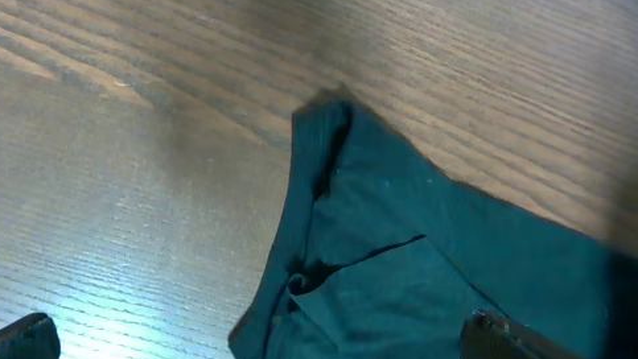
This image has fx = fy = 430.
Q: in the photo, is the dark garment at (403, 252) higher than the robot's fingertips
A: yes
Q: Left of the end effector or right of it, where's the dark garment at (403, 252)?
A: right
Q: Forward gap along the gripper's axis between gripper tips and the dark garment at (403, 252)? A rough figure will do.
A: ~18 centimeters
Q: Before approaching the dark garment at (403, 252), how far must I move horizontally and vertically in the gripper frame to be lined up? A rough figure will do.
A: right: 10 centimeters, then down: 10 centimeters
